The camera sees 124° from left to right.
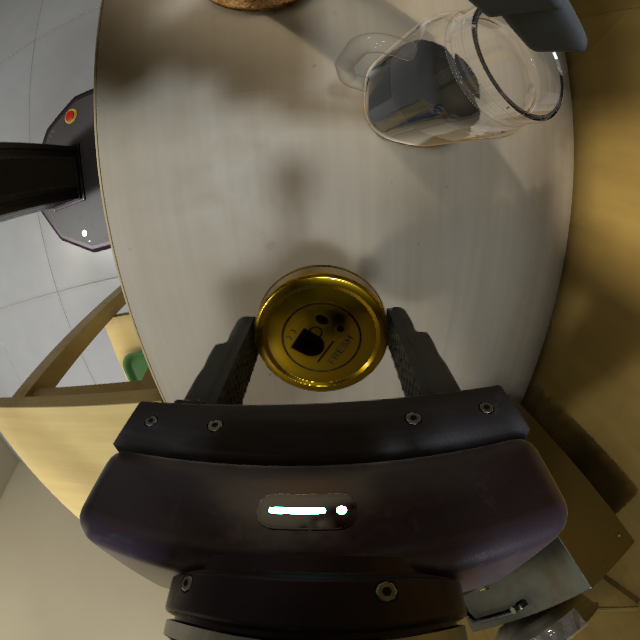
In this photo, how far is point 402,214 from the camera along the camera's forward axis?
0.763 feet

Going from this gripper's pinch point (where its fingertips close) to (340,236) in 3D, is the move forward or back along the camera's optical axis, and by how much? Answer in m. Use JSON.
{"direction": "forward", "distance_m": 0.068}

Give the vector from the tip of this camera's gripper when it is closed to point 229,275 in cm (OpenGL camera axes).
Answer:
(-7.4, 4.0, -6.5)

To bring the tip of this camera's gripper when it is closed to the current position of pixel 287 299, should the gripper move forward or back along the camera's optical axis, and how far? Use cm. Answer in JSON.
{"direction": "back", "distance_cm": 2.0}

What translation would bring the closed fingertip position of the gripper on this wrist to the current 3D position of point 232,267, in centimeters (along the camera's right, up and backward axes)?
(-7.1, 4.6, -6.3)

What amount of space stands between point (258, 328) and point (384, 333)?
0.065 meters

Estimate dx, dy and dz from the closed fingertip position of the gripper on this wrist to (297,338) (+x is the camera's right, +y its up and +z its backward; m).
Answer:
(-0.013, -0.005, 0.011)

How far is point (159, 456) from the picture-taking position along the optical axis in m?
0.062

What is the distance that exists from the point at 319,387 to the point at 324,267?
0.068 m

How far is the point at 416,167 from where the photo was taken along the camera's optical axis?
21.6 centimetres

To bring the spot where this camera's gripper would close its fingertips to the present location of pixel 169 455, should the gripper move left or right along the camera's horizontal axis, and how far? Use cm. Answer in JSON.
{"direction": "left", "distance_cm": 3.8}

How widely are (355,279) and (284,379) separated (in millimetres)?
69

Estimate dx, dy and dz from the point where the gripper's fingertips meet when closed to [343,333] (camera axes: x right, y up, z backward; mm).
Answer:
(11, -3, 12)

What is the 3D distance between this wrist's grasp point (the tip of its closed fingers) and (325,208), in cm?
10.7

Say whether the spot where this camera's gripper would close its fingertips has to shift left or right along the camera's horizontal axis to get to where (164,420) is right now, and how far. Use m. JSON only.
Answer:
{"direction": "left", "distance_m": 0.044}

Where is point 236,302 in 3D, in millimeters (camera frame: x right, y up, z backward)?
(-70, 15, -240)

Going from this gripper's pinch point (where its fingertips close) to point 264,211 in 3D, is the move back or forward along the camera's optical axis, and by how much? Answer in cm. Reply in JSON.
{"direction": "forward", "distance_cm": 4.9}

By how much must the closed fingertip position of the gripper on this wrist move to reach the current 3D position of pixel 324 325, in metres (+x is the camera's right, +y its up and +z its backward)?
(0.001, 0.001, 0.014)

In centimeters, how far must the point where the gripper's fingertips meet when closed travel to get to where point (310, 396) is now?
15.5

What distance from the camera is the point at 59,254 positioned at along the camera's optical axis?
86.9 cm
